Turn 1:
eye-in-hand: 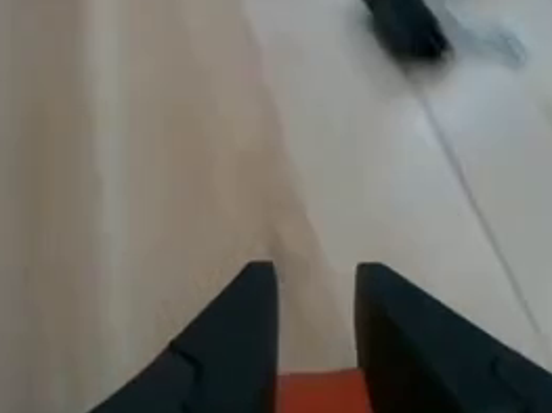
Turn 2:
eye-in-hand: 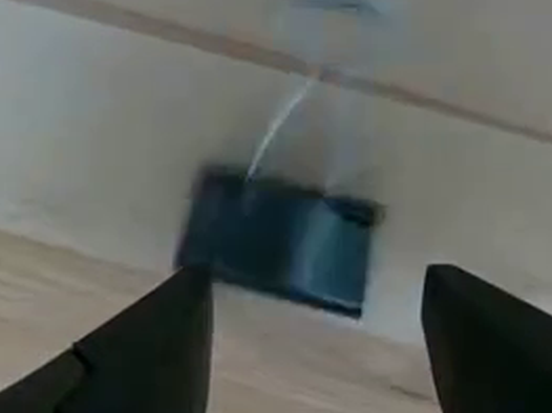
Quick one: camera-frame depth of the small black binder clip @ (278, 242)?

About 4.7 inches.

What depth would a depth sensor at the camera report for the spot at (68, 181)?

About 4.9 inches.

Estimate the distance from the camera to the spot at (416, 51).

About 4.4 inches.

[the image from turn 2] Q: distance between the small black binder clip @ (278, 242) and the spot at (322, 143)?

About 0.7 inches.

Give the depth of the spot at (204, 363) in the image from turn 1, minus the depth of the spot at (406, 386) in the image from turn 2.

-2.4 inches.

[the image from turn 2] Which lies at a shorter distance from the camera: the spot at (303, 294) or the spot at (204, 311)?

The spot at (204, 311).

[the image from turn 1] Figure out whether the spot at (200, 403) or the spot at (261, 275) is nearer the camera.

The spot at (200, 403).

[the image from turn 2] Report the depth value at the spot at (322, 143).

About 4.7 inches.

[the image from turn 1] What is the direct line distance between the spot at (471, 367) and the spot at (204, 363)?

About 1.1 inches.

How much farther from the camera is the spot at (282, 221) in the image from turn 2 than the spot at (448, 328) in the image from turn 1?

1.4 inches.

